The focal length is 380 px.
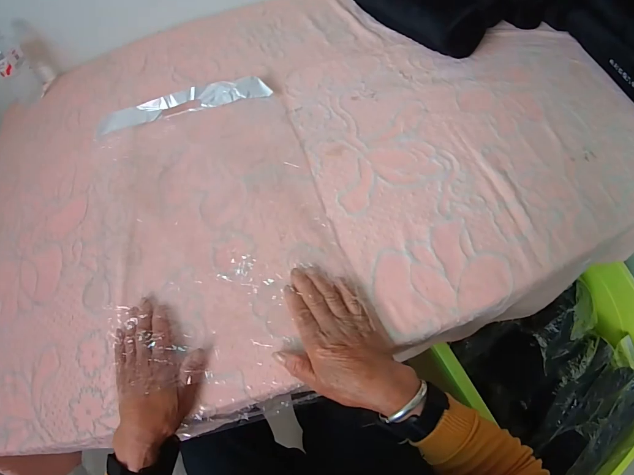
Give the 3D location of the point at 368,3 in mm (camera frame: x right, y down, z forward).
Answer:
(111, -477, 655)

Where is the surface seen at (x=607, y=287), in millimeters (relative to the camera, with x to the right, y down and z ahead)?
(787, 121, 782)

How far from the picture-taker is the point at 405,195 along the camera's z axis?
0.478 metres

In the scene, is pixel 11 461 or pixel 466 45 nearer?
pixel 11 461

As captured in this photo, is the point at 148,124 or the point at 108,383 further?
the point at 148,124

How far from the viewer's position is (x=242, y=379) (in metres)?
0.372

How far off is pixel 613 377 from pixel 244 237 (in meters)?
0.837

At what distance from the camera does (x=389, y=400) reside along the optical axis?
1.077ft

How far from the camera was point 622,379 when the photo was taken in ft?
1.934

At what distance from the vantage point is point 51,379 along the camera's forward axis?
35.9 cm

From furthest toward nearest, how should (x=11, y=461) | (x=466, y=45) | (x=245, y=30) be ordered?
(x=245, y=30) → (x=466, y=45) → (x=11, y=461)

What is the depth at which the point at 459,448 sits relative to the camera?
30.9 cm

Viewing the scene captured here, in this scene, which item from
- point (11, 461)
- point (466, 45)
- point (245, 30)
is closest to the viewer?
point (11, 461)

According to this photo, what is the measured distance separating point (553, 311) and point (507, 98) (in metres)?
0.452

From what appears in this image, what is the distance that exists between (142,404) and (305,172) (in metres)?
0.347

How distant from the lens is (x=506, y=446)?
30.3cm

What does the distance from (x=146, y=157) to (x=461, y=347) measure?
64.5 cm

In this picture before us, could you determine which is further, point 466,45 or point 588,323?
point 588,323

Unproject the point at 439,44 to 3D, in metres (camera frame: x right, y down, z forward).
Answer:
(0.232, -0.358, 0.607)

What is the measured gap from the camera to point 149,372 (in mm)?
343

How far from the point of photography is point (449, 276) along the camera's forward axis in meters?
0.422

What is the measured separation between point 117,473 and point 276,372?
0.203 m

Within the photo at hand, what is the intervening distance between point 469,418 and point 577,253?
28.6 cm
